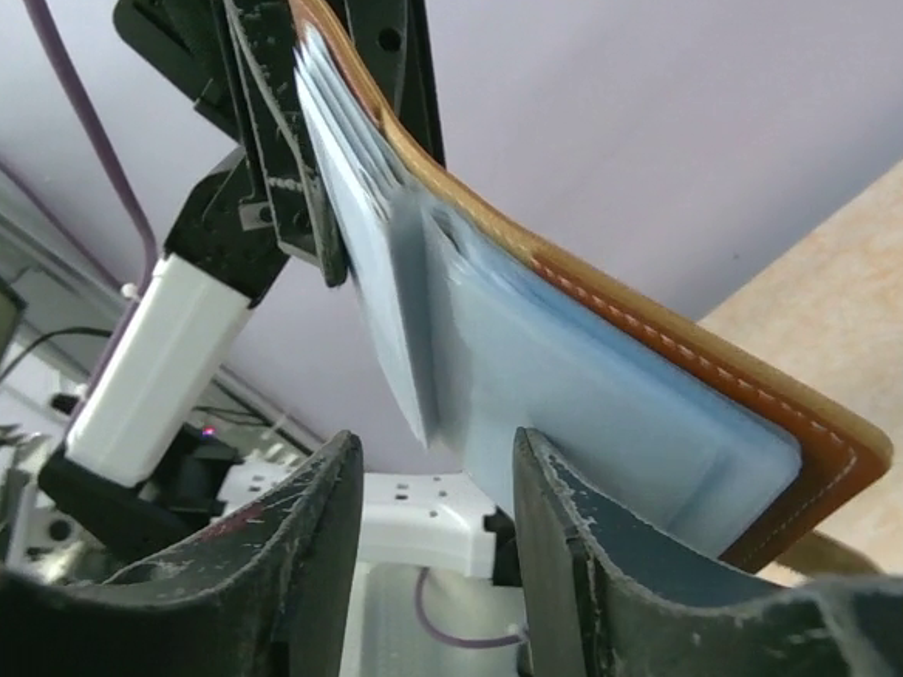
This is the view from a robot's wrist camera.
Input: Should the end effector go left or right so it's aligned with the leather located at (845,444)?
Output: right
